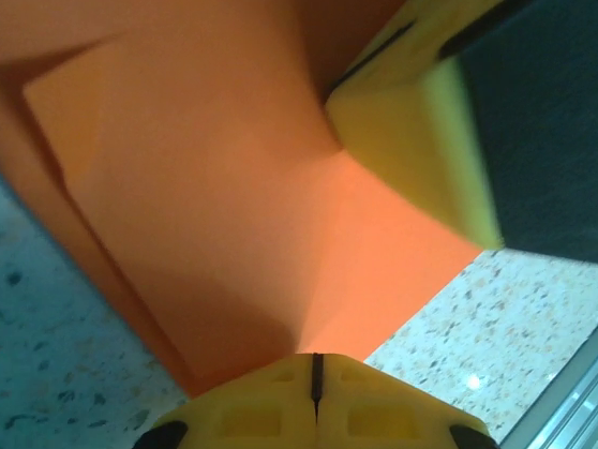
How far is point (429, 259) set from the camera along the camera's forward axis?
11.9 centimetres

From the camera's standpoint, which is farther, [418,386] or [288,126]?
[418,386]

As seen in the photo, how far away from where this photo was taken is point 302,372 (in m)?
0.08

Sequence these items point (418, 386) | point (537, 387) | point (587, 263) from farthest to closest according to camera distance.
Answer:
point (537, 387), point (418, 386), point (587, 263)

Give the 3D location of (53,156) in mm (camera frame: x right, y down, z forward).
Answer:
(-37, -10, 64)

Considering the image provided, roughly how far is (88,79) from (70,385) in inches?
2.08

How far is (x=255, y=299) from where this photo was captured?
0.09 meters

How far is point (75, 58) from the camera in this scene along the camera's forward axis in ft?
0.20

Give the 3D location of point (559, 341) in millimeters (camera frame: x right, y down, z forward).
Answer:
(119, 53, 186)

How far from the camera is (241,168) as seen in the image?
8.0 cm

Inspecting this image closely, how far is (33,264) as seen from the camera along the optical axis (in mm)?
67

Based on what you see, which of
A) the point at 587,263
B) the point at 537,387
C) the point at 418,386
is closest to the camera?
the point at 587,263

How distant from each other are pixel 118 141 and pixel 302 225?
41mm

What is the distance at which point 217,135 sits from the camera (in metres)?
0.08

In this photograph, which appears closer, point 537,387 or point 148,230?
point 148,230

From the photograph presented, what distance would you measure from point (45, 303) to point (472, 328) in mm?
127

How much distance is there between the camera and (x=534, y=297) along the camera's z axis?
0.528 ft

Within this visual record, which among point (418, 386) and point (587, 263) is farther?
point (418, 386)

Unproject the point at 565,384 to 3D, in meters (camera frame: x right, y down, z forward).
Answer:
(0.136, 0.081, 0.206)

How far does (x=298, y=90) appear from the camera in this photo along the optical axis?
0.271 feet

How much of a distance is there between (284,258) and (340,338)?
31 millimetres

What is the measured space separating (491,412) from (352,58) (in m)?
0.15

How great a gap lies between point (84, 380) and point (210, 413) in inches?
1.08
